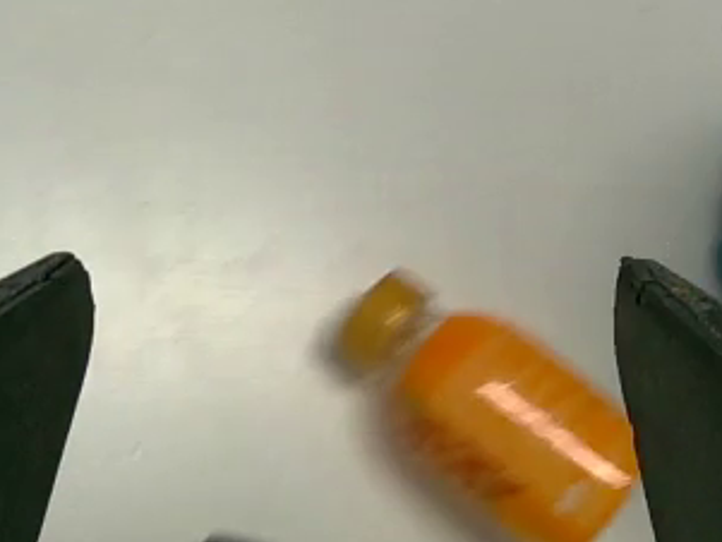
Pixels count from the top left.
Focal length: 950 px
Distance of the point at 284,356 from the lens?
a. 234 millimeters
b. 382 millimeters
b. 382 millimeters

Which is closer to the camera if you compare the point at 224,540 and the point at 653,466?
a. the point at 224,540
b. the point at 653,466
b. the point at 653,466

Report the depth value at the point at 176,531.
a. 176 millimeters
b. 723 millimeters
c. 1465 millimeters
d. 357 millimeters
d. 357 millimeters

I'd like the distance from the camera to the point at 257,401.
a. 375 millimeters
b. 642 millimeters
a. 375 millimeters

How far does the point at 128,82 lie from the point of view of this shot?
a. 186 millimeters
b. 797 millimeters
c. 385 millimeters
d. 1650 millimeters
c. 385 millimeters

Is the point at 197,519 less than 490 millimeters out from the lens?
a. No
b. Yes
b. Yes

how far between the point at 284,356 and the point at 653,466
a. 428 millimeters
b. 262 millimeters
b. 262 millimeters

Between the point at 224,540 and the point at 257,401, what's the distance?
a. 27 millimeters
b. 57 millimeters
b. 57 millimeters

